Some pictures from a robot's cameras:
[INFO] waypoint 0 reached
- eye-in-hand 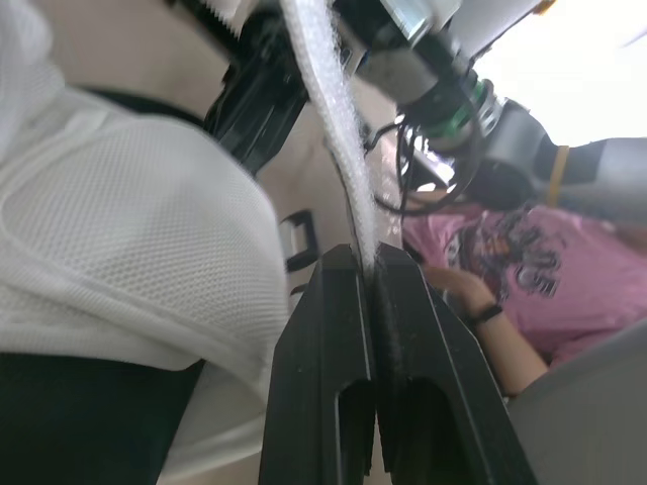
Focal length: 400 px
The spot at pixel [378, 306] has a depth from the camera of 7.0 cm.
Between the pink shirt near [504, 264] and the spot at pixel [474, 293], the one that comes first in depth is the spot at pixel [474, 293].
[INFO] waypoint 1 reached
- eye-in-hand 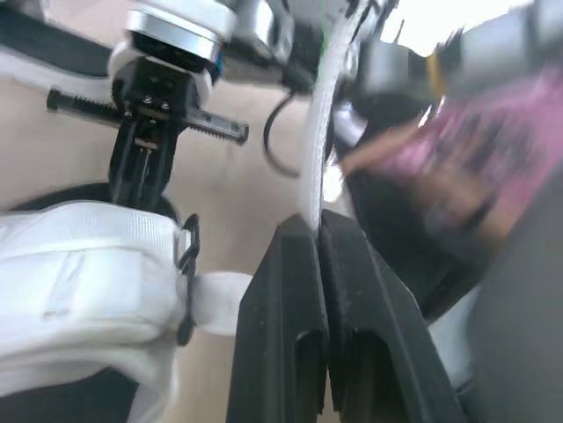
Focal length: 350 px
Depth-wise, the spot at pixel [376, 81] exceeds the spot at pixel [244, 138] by 6.3 cm.
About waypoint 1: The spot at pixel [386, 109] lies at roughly 32.4 cm from the camera.
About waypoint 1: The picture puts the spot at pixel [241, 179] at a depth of 31.5 cm.
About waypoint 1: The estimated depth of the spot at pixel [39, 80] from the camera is 27.7 cm.
